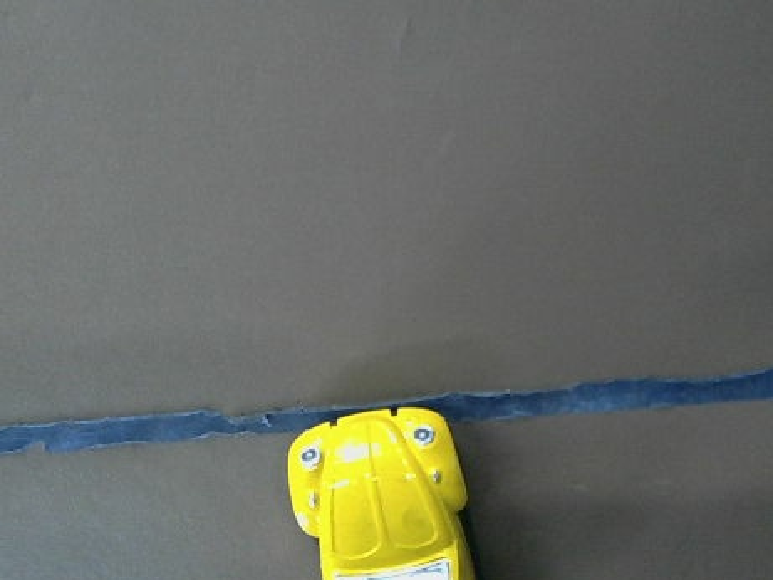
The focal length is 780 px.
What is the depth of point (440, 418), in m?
0.217
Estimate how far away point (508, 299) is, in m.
0.220
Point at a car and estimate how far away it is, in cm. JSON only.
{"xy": [376, 480], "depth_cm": 20.5}
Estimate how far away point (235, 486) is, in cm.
23.7
